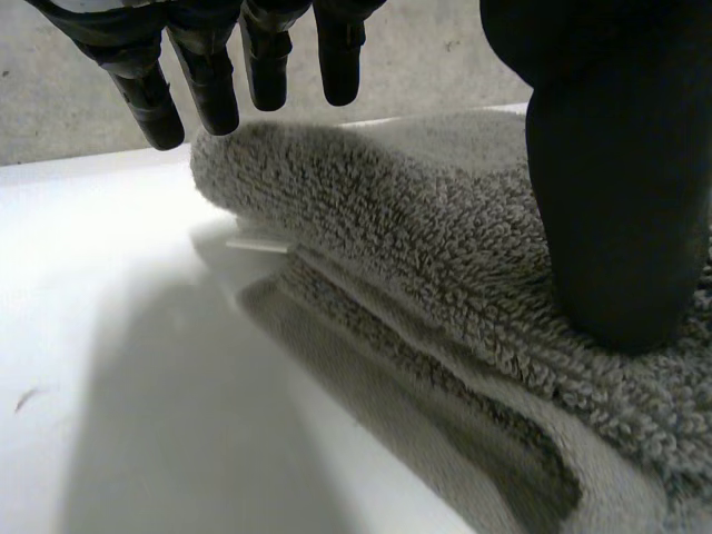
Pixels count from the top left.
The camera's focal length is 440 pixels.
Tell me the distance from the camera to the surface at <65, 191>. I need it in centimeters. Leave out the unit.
39.0
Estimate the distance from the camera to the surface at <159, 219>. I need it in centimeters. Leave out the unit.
35.4
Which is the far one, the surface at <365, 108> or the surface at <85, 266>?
surface at <365, 108>
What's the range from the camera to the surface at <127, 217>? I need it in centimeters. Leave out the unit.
35.5
